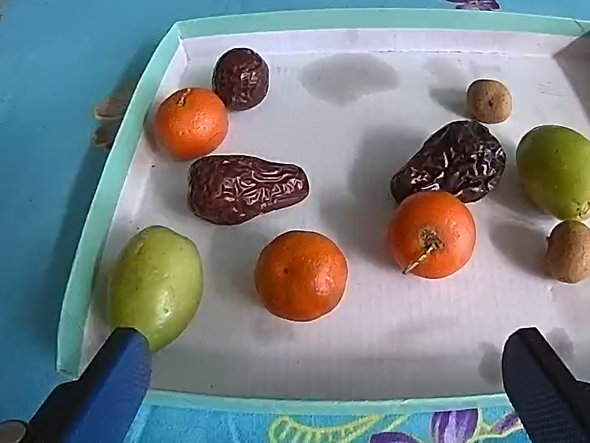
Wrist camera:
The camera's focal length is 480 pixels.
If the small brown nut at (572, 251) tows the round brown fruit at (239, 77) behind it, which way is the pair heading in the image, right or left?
Right
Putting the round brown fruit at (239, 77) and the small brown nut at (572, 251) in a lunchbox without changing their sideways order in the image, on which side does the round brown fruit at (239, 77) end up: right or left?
Left
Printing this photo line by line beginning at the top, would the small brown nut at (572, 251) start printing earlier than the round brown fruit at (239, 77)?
No
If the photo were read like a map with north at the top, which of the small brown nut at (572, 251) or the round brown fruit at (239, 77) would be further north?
The round brown fruit
